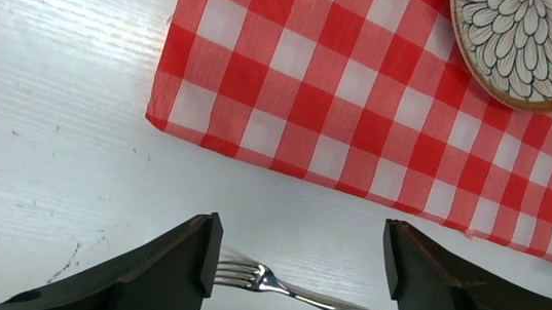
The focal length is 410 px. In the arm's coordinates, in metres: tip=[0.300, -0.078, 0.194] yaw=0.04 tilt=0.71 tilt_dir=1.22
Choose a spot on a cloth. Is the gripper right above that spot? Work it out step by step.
Cloth: pixel (311, 67)
Going straight down, the gripper lands at: (237, 152)
Error right in the picture ≈ 0.059 m
Error up in the picture ≈ 0.064 m
Picture right, in the arm's axes = (cos(yaw), sin(yaw)) = (cos(0.04), sin(0.04)) = (0.999, 0.040)
Picture up, in the arm's axes = (-sin(yaw), cos(yaw)) = (-0.040, 0.999)
Move = error right × picture right + error up × picture up = 0.059 × (0.999, 0.040) + 0.064 × (-0.040, 0.999) = (0.056, 0.066) m
Target = tip + move = (0.300, -0.078) + (0.056, 0.066) = (0.356, -0.012) m
Length of the move = √(0.056² + 0.066²) = 0.087 m
Lined up (within 0.02 m)? 0.087 ≥ 0.02, so no
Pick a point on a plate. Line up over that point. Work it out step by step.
Plate: pixel (547, 7)
Going straight down, the gripper lands at: (237, 152)
Error right in the picture ≈ 0.274 m
Error up in the picture ≈ 0.119 m
Picture right, in the arm's axes = (cos(yaw), sin(yaw)) = (cos(0.04), sin(0.04)) = (0.999, 0.040)
Picture up, in the arm's axes = (-sin(yaw), cos(yaw)) = (-0.040, 0.999)
Move = error right × picture right + error up × picture up = 0.274 × (0.999, 0.040) + 0.119 × (-0.040, 0.999) = (0.269, 0.130) m
Target = tip + move = (0.300, -0.078) + (0.269, 0.130) = (0.569, 0.052) m
Length of the move = √(0.269² + 0.130²) = 0.299 m
Lined up before moving (within 0.02 m)? 0.299 ≥ 0.02, so no
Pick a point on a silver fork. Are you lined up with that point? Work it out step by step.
Silver fork: pixel (241, 272)
Going straight down, the gripper lands at: (237, 152)
Error right in the picture ≈ 0.000 m
Error up in the picture ≈ -0.106 m
Picture right, in the arm's axes = (cos(yaw), sin(yaw)) = (cos(0.04), sin(0.04)) = (0.999, 0.040)
Picture up, in the arm's axes = (-sin(yaw), cos(yaw)) = (-0.040, 0.999)
Move = error right × picture right + error up × picture up = 0.000 × (0.999, 0.040) + (-0.106) × (-0.040, 0.999) = (0.004, -0.106) m
Target = tip + move = (0.300, -0.078) + (0.004, -0.106) = (0.304, -0.184) m
Length of the move = √(0.004² + (-0.106)²) = 0.106 m
Lined up (within 0.02 m)? 0.106 ≥ 0.02, so no
